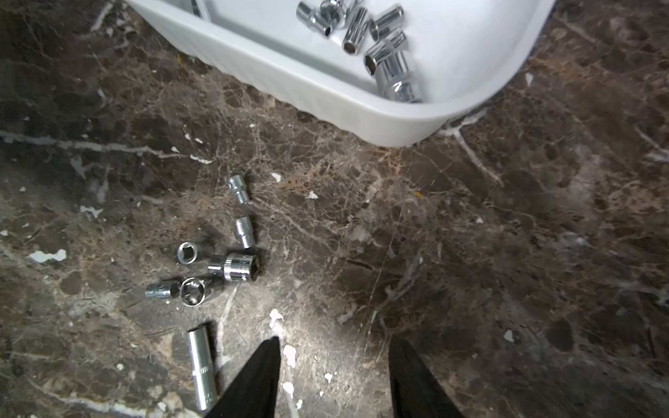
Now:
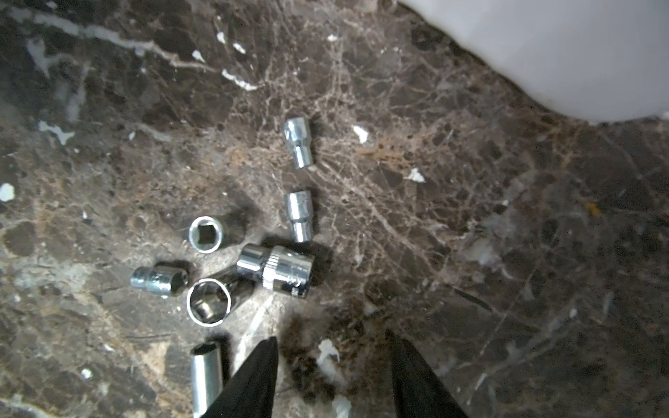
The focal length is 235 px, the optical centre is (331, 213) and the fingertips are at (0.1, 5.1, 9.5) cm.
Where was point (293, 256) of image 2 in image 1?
[241, 256]
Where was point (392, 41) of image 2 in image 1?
[286, 121]
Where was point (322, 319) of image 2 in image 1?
[269, 296]
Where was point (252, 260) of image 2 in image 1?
[216, 263]
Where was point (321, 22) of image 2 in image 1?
[244, 118]
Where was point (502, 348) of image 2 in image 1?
[383, 291]
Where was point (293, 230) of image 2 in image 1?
[242, 242]
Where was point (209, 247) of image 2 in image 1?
[189, 260]
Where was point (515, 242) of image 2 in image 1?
[378, 223]
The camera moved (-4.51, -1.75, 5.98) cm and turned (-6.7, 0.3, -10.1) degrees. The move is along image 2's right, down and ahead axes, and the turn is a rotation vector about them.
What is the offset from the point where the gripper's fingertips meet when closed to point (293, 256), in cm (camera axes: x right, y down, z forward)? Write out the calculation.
Match in image 1: (241, 256)
Lens distortion: small
Without the rotation = (241, 256) rotated by (6.7, -0.3, 10.1) degrees = (237, 212)
Parallax in x = 237 − 293 = -56 px
Pixels from centre = 237 − 331 = -94 px
Depth = (focal length × move right − pixels from centre × move ahead) ÷ parallax = (235 × (-4.51) − (-94) × 5.98) ÷ (-56) = (-1059.85 − (-562.12)) ÷ (-56) = -497.73 ÷ (-56) = 8.9 cm
Right of the camera = (x − centre x) × depth ÷ focal length = (293 − 331) × 8.9 ÷ 235 = -1.4 cm
Down from the camera = (y − centre y) × depth ÷ focal length = (256 − 213) × 8.9 ÷ 235 = 1.6 cm
Offset = (right, down, depth) − fingertips = (-1.4, 1.6, 8.9) − (0.1, 5.1, 9.5) = (-1.5, -3.5, -0.6) cm
Is that point where the fingertips would close? no
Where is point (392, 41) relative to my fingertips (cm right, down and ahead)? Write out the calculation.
Match in image 1: (286, 121)
Lens distortion: small
Without the rotation = (286, 121) rotated by (6.7, -0.3, 10.1) degrees = (302, 81)
Parallax in x = 302 − 392 = -90 px
Pixels from centre = 302 − 331 = -29 px
Depth = (focal length × move right − pixels from centre × move ahead) ÷ parallax = (235 × (-4.51) − (-29) × 5.98) ÷ (-90) = (-1059.85 − (-173.42)) ÷ (-90) = -886.43 ÷ (-90) = 9.8 cm
Right of the camera ≈ 2.6 cm
Down from the camera ≈ -6.7 cm
Offset = (right, down, depth) − fingertips = (2.6, -6.7, 9.8) − (0.1, 5.1, 9.5) = (2.5, -11.8, 0.3) cm
Is that point where the fingertips would close? no
